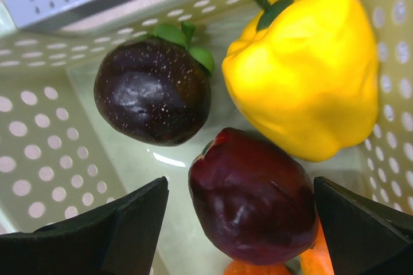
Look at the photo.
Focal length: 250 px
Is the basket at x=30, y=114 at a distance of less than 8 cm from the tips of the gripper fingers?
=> No.
